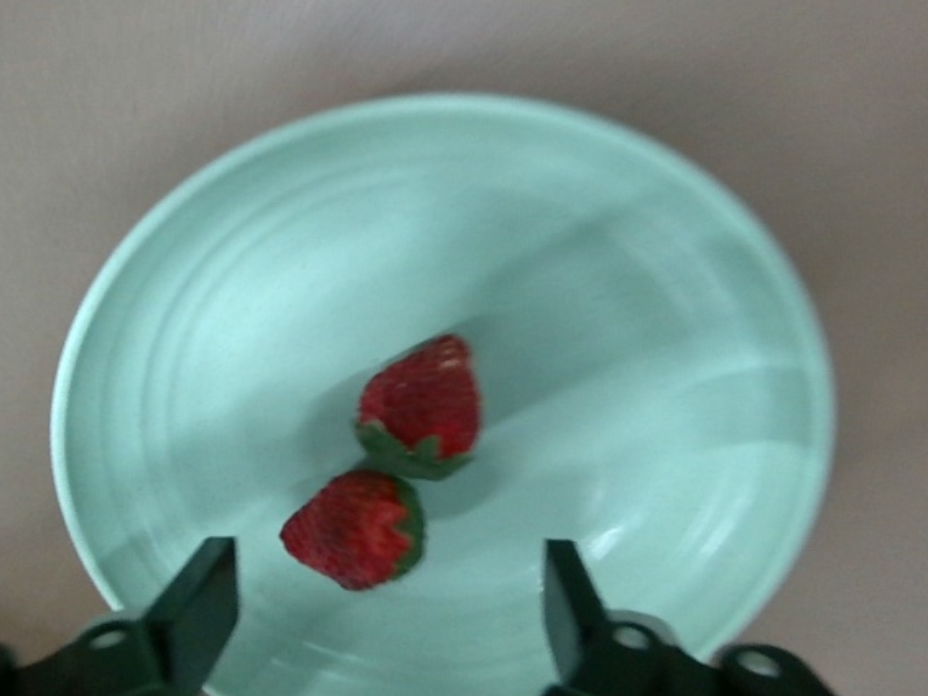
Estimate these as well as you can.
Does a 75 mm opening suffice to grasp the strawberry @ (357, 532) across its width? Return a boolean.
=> True
